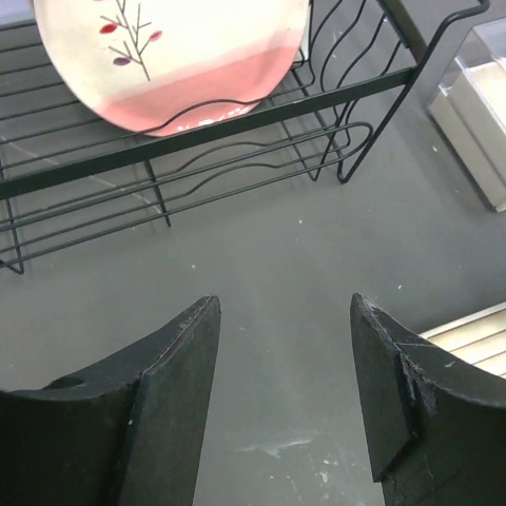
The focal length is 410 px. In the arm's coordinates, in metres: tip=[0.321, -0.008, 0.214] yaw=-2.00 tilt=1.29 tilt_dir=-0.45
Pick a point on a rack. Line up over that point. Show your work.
Rack: at (39, 178)
Spot straight below the gripper: (268, 378)
Gap right in the image ≈ -0.123 m
Gap up in the image ≈ 0.076 m
Image right, in the arm's axes = (cos(yaw), sin(yaw)) = (cos(-2.00), sin(-2.00)) = (-0.416, -0.909)
Image up, in the arm's axes = (-sin(yaw), cos(yaw)) = (0.909, -0.416)
Move = gap right · image right + gap up · image up = -0.123 · (-0.416, -0.909) + 0.076 · (0.909, -0.416) = (0.120, 0.080) m
Target = tip + move = (0.321, -0.008) + (0.120, 0.080) = (0.441, 0.072) m
Length of the move = √(0.120² + 0.080²) = 0.144 m
Lined up before the move (within 0.02 m)? 0.144 ≥ 0.02, so no
